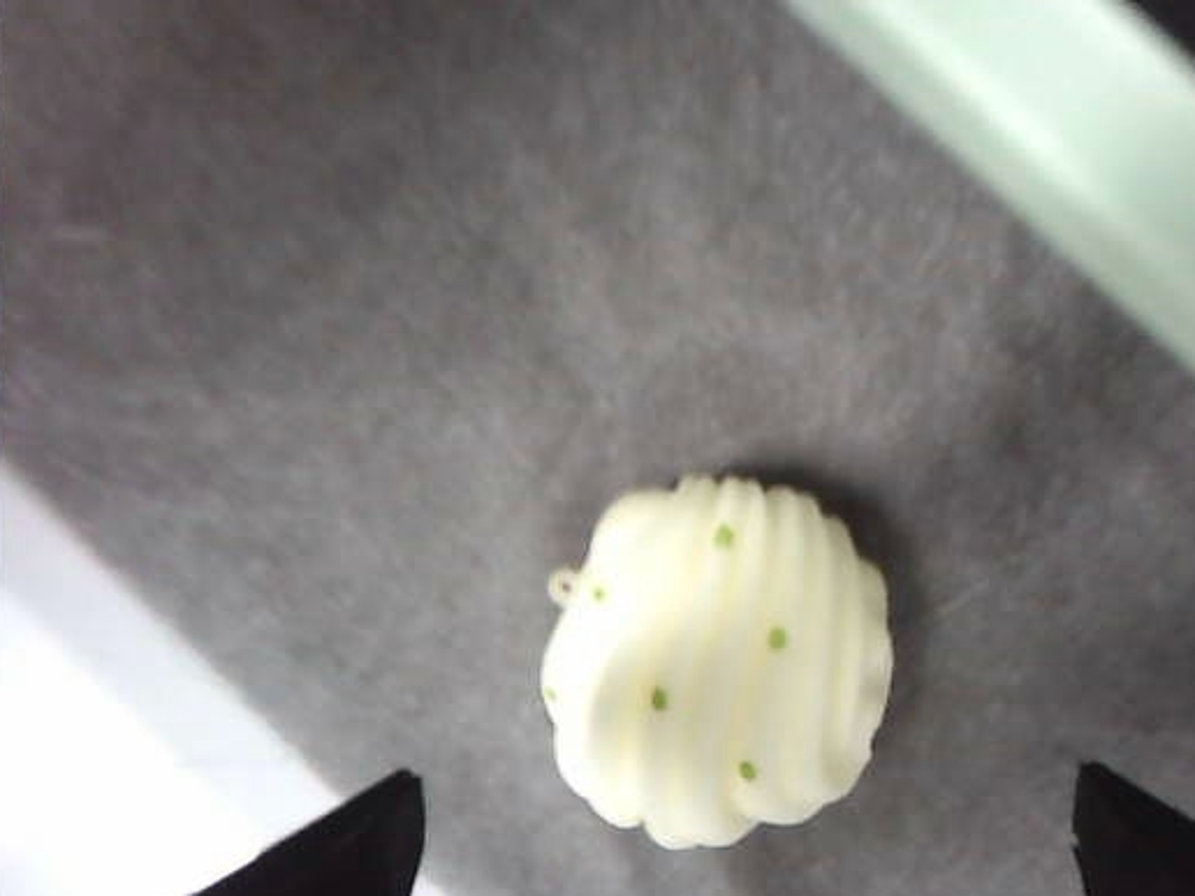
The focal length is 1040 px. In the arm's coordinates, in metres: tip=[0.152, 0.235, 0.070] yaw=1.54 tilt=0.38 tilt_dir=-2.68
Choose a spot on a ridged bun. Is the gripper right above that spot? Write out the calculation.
Ridged bun: pixel (719, 658)
Going straight down, the gripper lands at: (788, 752)
Gap right in the image ~ -0.010 m
Gap up in the image ~ 0.014 m
Image right, in the arm's axes = (cos(yaw), sin(yaw)) = (cos(1.54), sin(1.54)) = (0.031, 1.000)
Image up, in the arm's axes = (-sin(yaw), cos(yaw)) = (-1.000, 0.031)
Move = gap right * image right + gap up * image up = -0.010 * (0.031, 1.000) + 0.014 * (-1.000, 0.031) = (-0.014, -0.010) m
Goal = tip + move = (0.152, 0.235) + (-0.014, -0.010) = (0.138, 0.225) m
Distance to move = sqrt((-0.014)**2 + (-0.010)**2) = 0.017 m
Lined up (within 0.02 m)? 0.017 < 0.02, so yes
